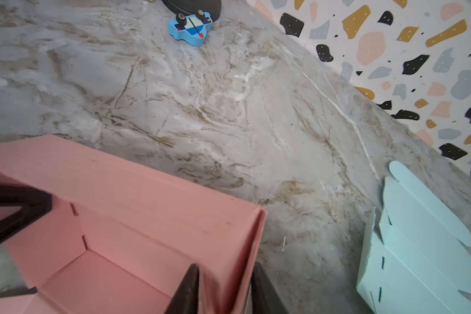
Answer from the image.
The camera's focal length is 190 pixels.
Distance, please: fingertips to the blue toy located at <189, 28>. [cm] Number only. 32.6
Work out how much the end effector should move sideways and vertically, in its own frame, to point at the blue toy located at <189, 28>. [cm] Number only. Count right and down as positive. -5.1, -13.4
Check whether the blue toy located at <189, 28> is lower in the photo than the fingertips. no
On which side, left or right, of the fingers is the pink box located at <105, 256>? left
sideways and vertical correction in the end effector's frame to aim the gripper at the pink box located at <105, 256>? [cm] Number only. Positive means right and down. -10.2, 5.2
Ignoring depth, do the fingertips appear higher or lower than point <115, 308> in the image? higher
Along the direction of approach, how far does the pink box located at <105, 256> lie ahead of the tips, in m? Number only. 0.052
